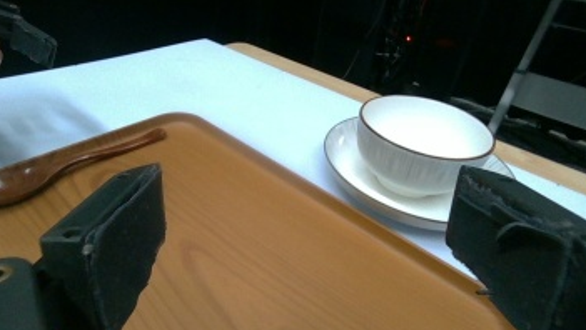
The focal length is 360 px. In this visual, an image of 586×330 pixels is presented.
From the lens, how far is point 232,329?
219 mm

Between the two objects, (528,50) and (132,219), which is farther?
(528,50)

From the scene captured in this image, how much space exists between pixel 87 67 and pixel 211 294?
43.9cm

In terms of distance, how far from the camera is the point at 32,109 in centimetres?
40.1

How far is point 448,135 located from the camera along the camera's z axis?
0.357m

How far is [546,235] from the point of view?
65 mm

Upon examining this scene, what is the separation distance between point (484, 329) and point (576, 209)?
0.223 m

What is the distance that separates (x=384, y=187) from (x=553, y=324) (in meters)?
0.280

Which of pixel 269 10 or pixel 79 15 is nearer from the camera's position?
pixel 79 15

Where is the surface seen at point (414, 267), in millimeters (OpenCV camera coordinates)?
(92, 78, 280)

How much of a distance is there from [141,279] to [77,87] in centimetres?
47.2

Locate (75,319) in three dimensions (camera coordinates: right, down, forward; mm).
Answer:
(-40, 29, 64)

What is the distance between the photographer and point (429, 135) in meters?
0.366

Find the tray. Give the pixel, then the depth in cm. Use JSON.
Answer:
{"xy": [267, 260], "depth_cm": 26.6}

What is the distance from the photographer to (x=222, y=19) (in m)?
1.193

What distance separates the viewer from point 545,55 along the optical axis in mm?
1696

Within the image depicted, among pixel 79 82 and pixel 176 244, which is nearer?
pixel 176 244

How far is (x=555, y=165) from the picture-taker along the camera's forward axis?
48.3cm
